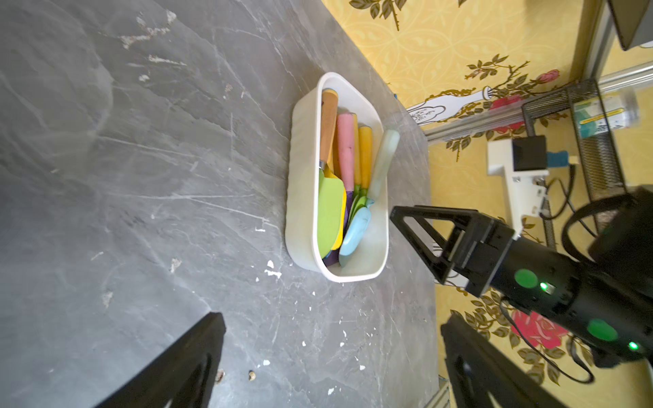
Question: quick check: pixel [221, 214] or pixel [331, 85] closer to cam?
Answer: pixel [221, 214]

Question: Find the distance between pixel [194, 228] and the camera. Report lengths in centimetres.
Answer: roughly 20.6 cm

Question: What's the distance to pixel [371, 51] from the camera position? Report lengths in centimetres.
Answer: roughly 53.4 cm

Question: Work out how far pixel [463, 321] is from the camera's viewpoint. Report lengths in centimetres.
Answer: roughly 8.8 cm

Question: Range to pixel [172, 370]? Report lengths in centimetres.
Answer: roughly 6.6 cm

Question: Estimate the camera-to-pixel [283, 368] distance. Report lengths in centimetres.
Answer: roughly 25.9 cm

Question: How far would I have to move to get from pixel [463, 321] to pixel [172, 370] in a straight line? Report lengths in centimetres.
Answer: roughly 10.0 cm

